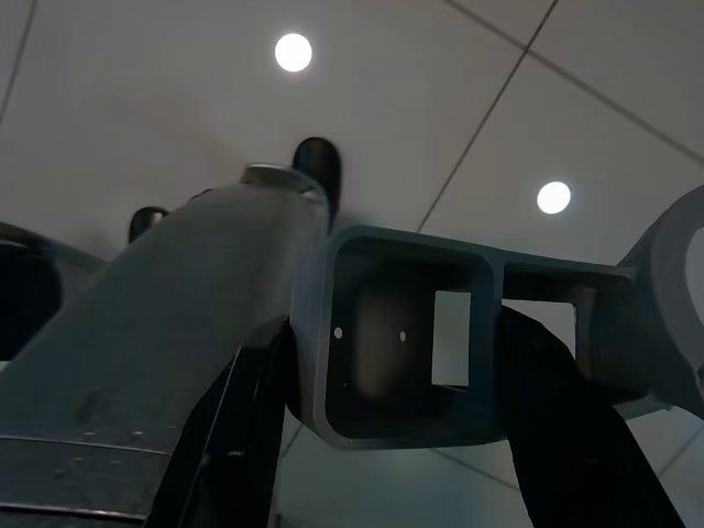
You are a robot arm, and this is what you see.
> How far back from the lens is point (x=306, y=111)?
1. 24.3 in
2. 16.4 in
3. 36.1 in
4. 53.6 in
1.
> Where along the depth axis is point (x=444, y=26), counting from the camera?
1. 23.8 in
2. 45.9 in
1.
> How much more distant than point (x=626, y=309) is point (x=559, y=37)?
1. 70.2 in
2. 19.5 in
3. 37.0 in
2.
> Estimate the real-world distance between point (x=444, y=26) and point (x=378, y=282).
1. 82.5 in
2. 23.6 in
3. 44.1 in
2.
> Depth reading at point (x=518, y=257)?
1. 38.6 in
2. 8.7 in
3. 4.1 in
4. 18.3 in
3.
> At what distance from the camera does point (x=419, y=397) appear?
1. 7.3 in
2. 4.6 in
2.
> Find the distance between point (x=378, y=282) and the camera.
1. 8.2 in
2. 4.5 in
2.
